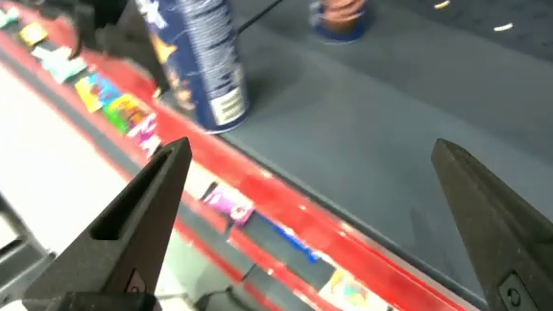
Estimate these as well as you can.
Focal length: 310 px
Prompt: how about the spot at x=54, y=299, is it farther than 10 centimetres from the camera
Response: no

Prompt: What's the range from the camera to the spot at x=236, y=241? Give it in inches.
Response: 27.6 inches or so.

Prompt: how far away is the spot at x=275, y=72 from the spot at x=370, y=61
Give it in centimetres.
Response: That's roughly 10.6 centimetres.

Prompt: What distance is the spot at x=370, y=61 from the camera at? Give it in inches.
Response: Estimated at 13.8 inches.

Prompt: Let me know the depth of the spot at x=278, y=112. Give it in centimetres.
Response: The spot at x=278, y=112 sits about 31.8 centimetres away.

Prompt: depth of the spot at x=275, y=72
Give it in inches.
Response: The camera is 13.8 inches from the spot at x=275, y=72.

